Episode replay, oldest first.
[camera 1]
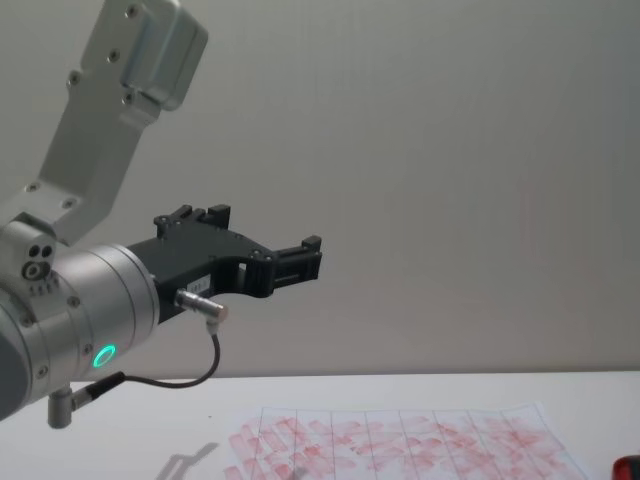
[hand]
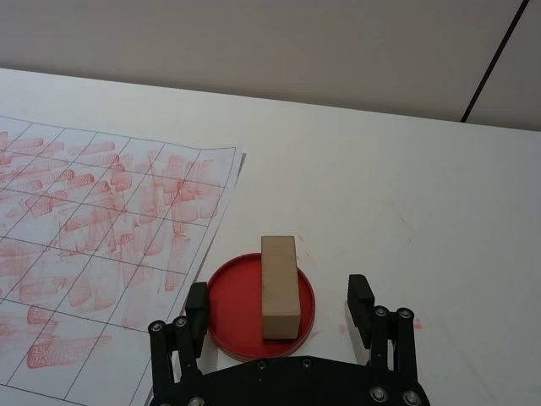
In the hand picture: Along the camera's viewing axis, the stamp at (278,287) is 6 inches out.
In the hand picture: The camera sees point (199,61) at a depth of 13 inches.
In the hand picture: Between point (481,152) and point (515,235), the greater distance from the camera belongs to point (481,152).
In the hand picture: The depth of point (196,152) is 11 inches.
